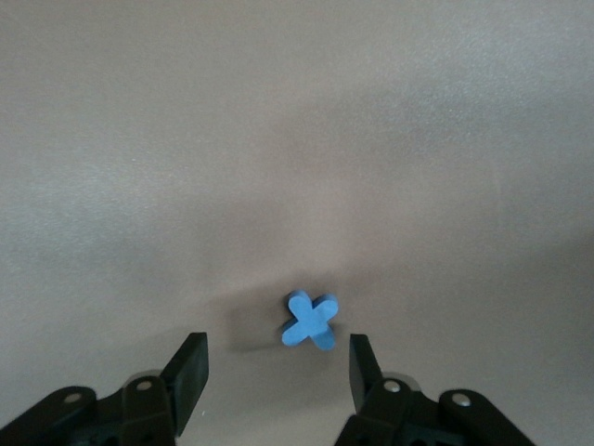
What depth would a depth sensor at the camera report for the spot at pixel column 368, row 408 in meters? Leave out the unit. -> 0.100
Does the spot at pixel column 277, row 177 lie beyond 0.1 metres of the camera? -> yes
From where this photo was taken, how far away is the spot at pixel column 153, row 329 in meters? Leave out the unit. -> 0.168
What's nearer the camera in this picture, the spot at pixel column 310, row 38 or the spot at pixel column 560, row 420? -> spot at pixel column 310, row 38
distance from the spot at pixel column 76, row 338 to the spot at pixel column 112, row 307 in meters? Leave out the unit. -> 0.025
